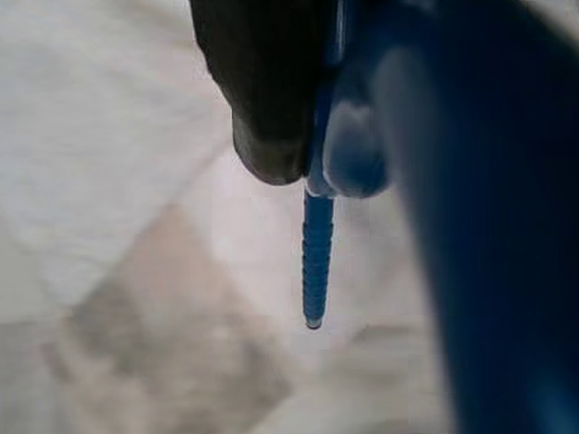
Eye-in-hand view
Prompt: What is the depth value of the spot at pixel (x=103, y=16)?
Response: 629 millimetres

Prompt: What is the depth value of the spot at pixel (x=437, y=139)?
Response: 74 millimetres

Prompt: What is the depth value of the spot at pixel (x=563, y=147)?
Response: 70 millimetres

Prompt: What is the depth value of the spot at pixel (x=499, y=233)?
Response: 69 millimetres

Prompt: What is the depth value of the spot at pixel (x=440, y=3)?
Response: 74 millimetres

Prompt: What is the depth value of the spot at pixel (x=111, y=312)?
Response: 693 millimetres

